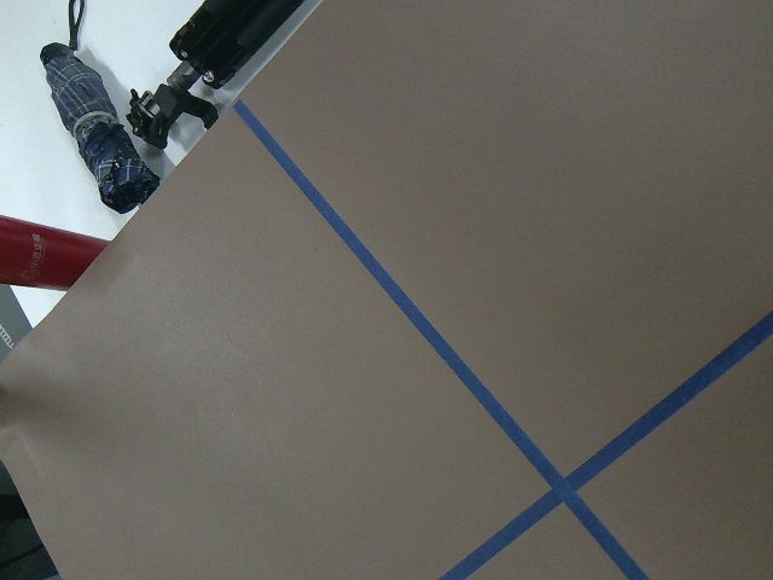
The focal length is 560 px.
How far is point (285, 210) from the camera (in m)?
0.458
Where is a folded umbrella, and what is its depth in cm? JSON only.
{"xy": [103, 134], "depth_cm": 61.1}
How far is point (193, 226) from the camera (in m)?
0.489
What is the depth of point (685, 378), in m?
0.345
